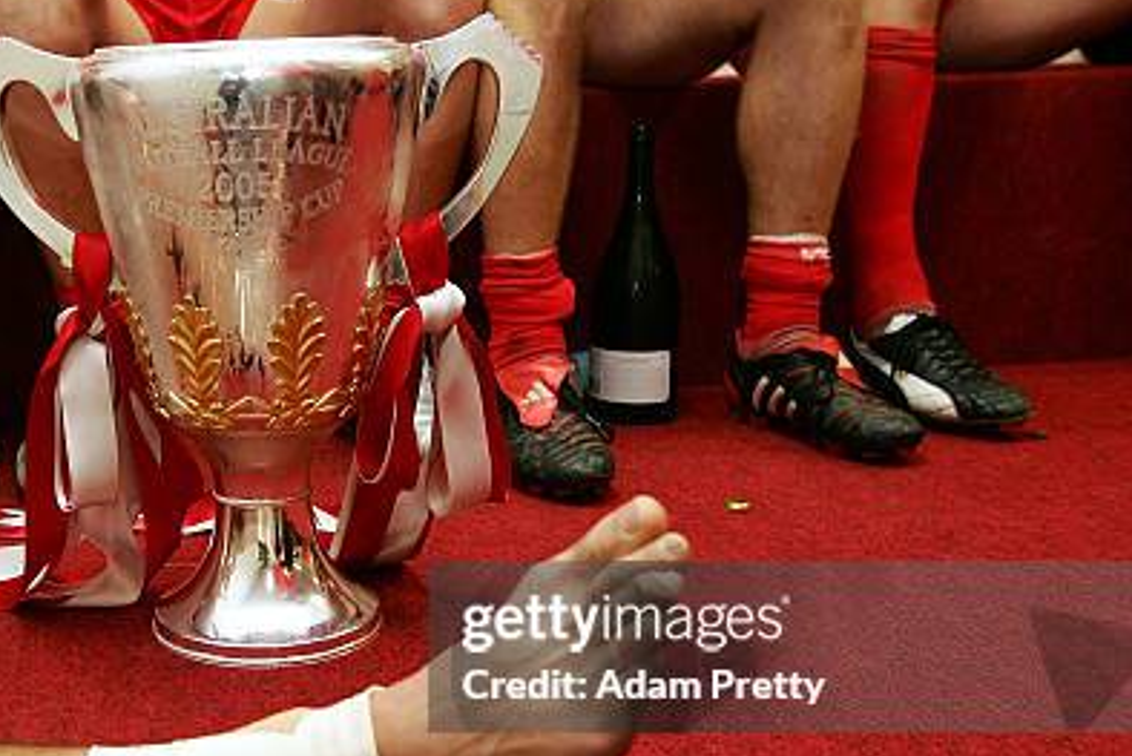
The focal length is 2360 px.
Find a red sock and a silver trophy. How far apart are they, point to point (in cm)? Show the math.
Red sock: pixel (889, 176), depth ≈ 247.0 cm
Silver trophy: pixel (254, 271), depth ≈ 165.9 cm
Gap in the image plane ≈ 68.0 cm
Depth gap = 247.0 - 165.9 = 81.1 cm
Straight-line distance = √(gap in the image plane² + depth gap²) = √(68.0² + 81.1²) = 105.8 cm
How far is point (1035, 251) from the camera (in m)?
2.678
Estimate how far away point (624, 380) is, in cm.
243.1
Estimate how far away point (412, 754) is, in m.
1.319
